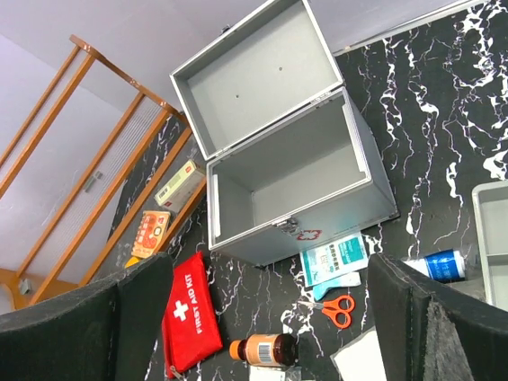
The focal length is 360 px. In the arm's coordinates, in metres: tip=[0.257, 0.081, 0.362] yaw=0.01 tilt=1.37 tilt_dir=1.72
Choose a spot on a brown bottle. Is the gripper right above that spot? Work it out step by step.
Brown bottle: pixel (261, 349)
Where the gripper would land: (441, 339)
Error right in the image ≈ -0.231 m
Error up in the image ≈ 0.000 m
Image right, in the arm's axes = (cos(yaw), sin(yaw)) = (cos(0.01), sin(0.01)) = (1.000, 0.010)
Image up, in the arm's axes = (-sin(yaw), cos(yaw)) = (-0.010, 1.000)
Move = error right × image right + error up × image up = -0.231 × (1.000, 0.010) + 0.000 × (-0.010, 1.000) = (-0.231, -0.002) m
New position = tip + move = (0.257, 0.081) + (-0.231, -0.002) = (0.026, 0.079) m
Length of the move = √((-0.231)² + (-0.002)²) = 0.231 m
Lined up (within 0.02 m)? 0.231 ≥ 0.02, so no
